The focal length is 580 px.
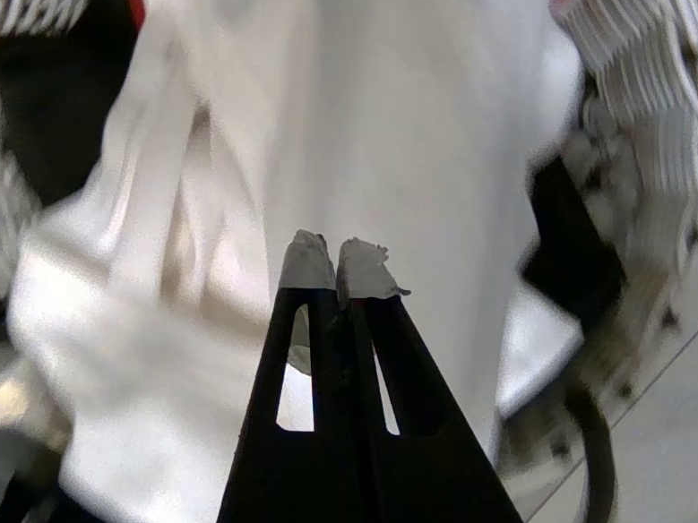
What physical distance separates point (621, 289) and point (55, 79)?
300 millimetres

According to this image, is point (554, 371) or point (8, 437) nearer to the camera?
point (554, 371)

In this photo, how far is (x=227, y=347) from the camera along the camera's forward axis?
0.226 m

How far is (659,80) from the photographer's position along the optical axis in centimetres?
27.0

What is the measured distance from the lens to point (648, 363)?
0.933ft

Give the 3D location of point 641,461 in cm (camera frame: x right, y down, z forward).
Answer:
(32.3, 22.4, 67.7)

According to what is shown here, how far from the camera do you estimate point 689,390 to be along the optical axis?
25.78 inches

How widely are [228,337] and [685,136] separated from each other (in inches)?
8.28

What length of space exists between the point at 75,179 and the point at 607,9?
27.1 cm

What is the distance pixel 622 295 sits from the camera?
0.297 meters

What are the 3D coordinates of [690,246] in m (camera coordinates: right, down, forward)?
(0.147, -0.006, 0.269)

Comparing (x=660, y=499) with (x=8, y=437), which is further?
(x=660, y=499)

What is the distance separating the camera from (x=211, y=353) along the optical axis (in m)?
0.227

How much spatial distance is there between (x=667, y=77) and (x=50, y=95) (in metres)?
0.284

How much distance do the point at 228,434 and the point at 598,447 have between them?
17.8 cm

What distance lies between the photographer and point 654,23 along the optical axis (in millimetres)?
257

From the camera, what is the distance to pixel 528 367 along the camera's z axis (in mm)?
275

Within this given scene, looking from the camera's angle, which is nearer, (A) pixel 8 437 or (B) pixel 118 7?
(B) pixel 118 7

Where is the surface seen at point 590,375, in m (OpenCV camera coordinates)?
(0.111, 0.054, 0.283)

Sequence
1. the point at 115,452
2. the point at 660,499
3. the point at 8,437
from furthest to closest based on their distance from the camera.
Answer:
the point at 660,499 > the point at 8,437 > the point at 115,452

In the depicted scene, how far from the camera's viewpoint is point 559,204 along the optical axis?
11.99 inches

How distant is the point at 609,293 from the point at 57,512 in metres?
0.464

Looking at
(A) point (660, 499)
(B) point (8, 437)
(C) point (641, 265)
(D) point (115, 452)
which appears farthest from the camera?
(A) point (660, 499)
